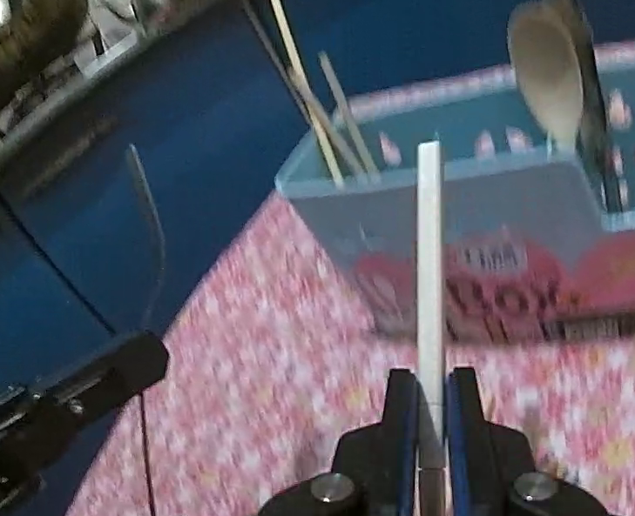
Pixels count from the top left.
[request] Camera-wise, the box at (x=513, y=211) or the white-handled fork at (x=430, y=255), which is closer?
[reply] white-handled fork
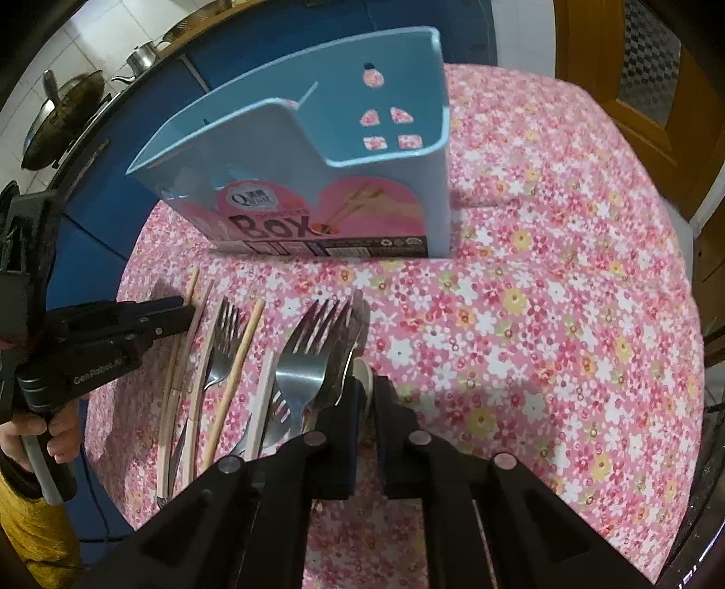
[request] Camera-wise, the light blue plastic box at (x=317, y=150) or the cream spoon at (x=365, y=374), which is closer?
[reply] light blue plastic box
